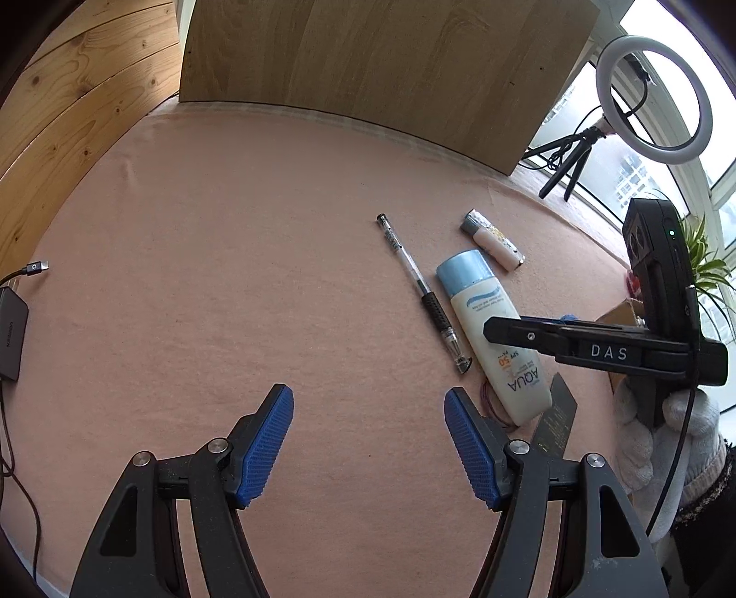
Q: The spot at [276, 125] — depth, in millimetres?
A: Around 274 mm.
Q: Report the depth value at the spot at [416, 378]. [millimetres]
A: Maybe 186 mm.
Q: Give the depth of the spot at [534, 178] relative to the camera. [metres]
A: Estimated at 0.460 m.
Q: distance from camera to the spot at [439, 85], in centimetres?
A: Roughly 28.9 cm.
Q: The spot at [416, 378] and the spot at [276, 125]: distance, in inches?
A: Roughly 12.4 in in a straight line.
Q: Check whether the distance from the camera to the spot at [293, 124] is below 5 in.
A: No.
